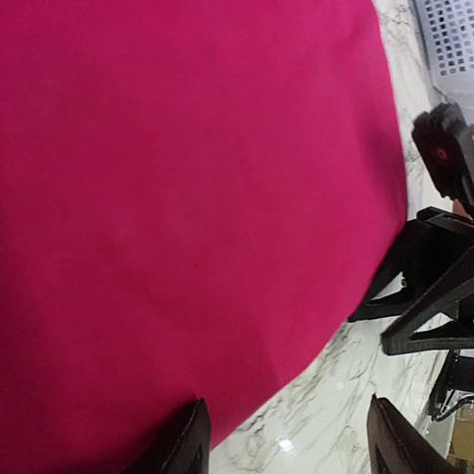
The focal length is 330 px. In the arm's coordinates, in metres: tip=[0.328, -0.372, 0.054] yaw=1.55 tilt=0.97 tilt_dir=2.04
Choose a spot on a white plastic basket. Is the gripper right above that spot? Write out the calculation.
White plastic basket: at (460, 29)
Spot straight below the gripper: (223, 390)
Offset right in the image ≈ 0.317 m
Offset up in the image ≈ 0.306 m
Image right, in the arm's axes = (cos(yaw), sin(yaw)) = (cos(1.55), sin(1.55)) = (0.021, 1.000)
Image up, in the arm's axes = (-sin(yaw), cos(yaw)) = (-1.000, 0.021)
Move = offset right × image right + offset up × image up = 0.317 × (0.021, 1.000) + 0.306 × (-1.000, 0.021) = (-0.299, 0.323) m
New position = tip + move = (0.328, -0.372) + (-0.299, 0.323) = (0.029, -0.049) m
Distance to move = √((-0.299)² + 0.323²) = 0.440 m
Lined up (within 0.02 m)? 0.440 ≥ 0.02, so no
